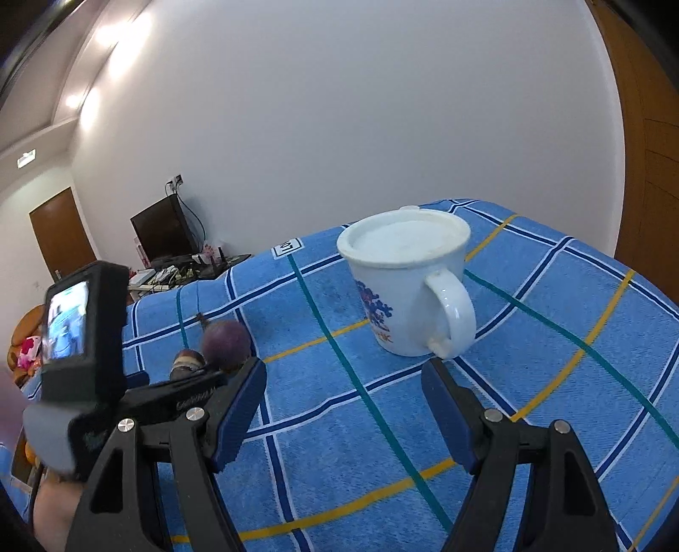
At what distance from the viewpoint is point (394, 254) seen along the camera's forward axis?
0.537ft

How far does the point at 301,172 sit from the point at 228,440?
1261 mm

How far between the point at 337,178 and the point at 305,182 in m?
0.164

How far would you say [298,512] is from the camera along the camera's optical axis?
113 millimetres

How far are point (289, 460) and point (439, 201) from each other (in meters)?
0.361

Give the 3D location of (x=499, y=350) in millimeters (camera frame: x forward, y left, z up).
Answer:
(179, -126, -46)

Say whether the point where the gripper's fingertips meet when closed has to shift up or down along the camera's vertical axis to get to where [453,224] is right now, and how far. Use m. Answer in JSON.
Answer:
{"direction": "up", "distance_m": 0.089}

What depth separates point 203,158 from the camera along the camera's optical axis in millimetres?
1256

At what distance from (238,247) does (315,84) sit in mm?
1067

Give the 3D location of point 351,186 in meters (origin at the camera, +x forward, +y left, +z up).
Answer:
(1.115, -0.039, 0.483)

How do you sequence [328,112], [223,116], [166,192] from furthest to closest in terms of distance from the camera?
[166,192], [223,116], [328,112]

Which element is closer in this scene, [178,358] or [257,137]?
[178,358]

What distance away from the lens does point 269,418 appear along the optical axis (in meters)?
0.181

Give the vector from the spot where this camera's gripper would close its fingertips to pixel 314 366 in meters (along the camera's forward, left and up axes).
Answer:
(0.093, 0.026, -0.028)

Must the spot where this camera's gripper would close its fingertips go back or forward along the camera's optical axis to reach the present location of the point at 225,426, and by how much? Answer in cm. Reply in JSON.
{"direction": "back", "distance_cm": 5.9}

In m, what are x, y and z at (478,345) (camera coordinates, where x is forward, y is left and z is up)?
(0.193, -0.112, -0.044)

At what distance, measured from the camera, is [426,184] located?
3.274ft

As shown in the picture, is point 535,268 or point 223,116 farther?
point 223,116

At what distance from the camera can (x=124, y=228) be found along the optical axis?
6.463ft

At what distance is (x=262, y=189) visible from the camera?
1.264 metres

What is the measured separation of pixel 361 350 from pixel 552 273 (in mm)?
195

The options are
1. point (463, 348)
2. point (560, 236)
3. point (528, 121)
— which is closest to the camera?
point (463, 348)

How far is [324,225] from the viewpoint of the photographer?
4.180ft

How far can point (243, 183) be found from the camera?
128.0 centimetres

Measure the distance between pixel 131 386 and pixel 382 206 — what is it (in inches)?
45.32

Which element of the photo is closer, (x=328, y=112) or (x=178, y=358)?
(x=178, y=358)

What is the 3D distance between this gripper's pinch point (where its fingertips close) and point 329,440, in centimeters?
6.9
